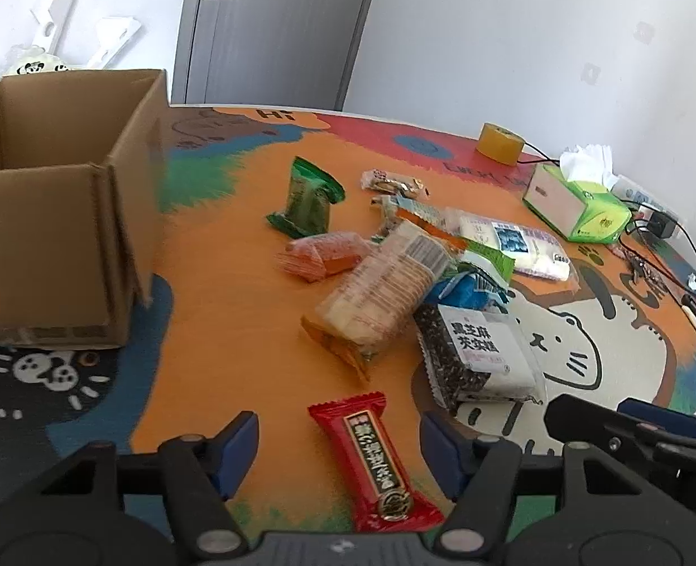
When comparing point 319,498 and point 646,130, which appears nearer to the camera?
point 319,498

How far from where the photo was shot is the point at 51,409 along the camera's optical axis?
0.141 meters

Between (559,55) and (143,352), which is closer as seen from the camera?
(143,352)

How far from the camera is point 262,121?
0.497m

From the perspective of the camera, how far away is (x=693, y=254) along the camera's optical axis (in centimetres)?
61.0

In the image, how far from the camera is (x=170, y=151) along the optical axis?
1.216ft

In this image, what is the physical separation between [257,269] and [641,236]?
66.6 cm

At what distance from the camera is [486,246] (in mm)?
291

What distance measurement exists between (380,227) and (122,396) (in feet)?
0.771

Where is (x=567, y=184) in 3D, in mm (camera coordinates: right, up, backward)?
(253, 119, -426)

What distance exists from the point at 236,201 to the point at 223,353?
0.513 ft

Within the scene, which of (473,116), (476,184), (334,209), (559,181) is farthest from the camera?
(473,116)

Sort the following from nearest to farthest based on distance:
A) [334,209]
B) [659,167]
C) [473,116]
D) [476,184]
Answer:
[334,209] → [476,184] → [659,167] → [473,116]

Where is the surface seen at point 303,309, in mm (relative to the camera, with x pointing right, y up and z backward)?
(-25, -15, -234)

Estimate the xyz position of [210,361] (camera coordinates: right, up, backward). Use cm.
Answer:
(-6.6, -3.6, -18.8)

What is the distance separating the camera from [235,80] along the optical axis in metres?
1.685

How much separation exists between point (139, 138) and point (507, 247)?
271 millimetres

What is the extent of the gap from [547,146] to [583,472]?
1074 mm

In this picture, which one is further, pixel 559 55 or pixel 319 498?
pixel 559 55

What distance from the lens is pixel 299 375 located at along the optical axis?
0.195 meters

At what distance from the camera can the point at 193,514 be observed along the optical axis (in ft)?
0.203

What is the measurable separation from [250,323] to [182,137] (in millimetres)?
292

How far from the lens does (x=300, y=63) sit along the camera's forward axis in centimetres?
175.4
